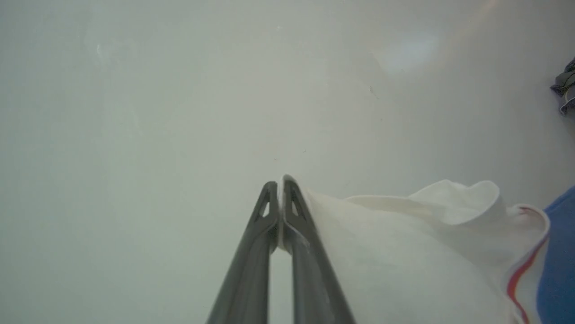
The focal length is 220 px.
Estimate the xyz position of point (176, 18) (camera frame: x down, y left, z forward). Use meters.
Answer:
(-0.338, 0.269, 0.533)

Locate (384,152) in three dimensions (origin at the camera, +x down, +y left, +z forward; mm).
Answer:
(-8, -230, 515)

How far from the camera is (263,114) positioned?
1.712ft

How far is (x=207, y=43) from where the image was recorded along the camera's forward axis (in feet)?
1.767

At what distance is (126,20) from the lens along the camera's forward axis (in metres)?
0.507

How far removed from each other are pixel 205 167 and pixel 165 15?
0.386 meters

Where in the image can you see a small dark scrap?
(565, 88)

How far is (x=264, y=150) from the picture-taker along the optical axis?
1.662 ft

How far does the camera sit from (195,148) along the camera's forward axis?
0.499 metres

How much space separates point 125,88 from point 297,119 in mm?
400

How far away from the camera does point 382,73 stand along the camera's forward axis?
0.538 m

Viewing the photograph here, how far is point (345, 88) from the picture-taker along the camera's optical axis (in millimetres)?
531

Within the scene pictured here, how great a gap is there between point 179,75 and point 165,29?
12.0 cm

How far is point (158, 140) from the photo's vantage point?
1.598 feet

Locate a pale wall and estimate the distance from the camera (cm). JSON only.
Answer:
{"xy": [134, 112], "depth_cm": 48.7}

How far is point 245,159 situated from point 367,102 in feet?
1.047
